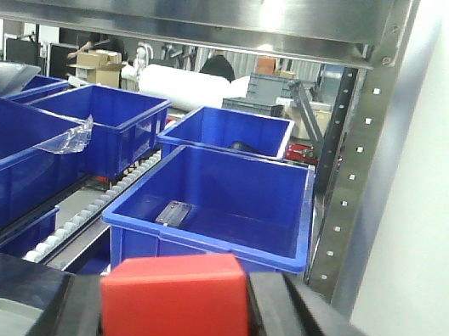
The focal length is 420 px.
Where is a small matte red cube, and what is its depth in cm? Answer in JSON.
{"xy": [175, 315], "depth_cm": 8.5}
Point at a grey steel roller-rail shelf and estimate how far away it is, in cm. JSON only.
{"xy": [340, 170], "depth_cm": 74.2}
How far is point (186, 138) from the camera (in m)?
1.389
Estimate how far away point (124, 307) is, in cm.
8.5
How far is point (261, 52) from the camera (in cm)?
64.3
